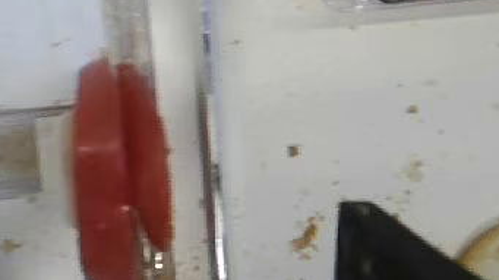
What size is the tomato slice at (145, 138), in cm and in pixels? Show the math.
True size: about 5.8 cm
Endpoints: (136, 67), (159, 248)
Apparent size = sqrt((159 - 136)^2 + (248 - 67)^2) = 182 px
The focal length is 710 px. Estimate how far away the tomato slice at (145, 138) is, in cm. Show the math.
Distance = focal length * true size / apparent size = 710 * 5.8 / 182 = 22.6 cm
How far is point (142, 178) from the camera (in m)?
0.218
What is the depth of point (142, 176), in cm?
21.8
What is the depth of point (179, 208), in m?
0.294
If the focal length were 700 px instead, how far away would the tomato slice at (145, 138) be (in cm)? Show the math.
Distance = focal length * true size / apparent size = 700 * 5.8 / 182 = 22.3 cm
